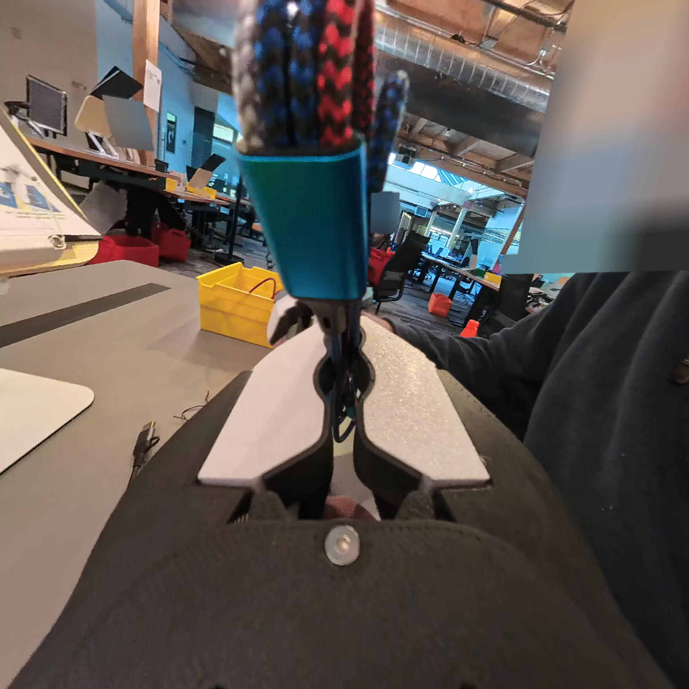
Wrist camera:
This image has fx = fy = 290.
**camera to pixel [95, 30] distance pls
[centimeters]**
450.7 cm, roughly.

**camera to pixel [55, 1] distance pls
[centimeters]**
432.5 cm, roughly.

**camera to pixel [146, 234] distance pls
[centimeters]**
300.4 cm, roughly.

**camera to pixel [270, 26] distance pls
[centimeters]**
4.4 cm, roughly.

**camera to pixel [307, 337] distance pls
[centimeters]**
11.1 cm, roughly.

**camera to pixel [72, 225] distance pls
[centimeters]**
28.6 cm, roughly.

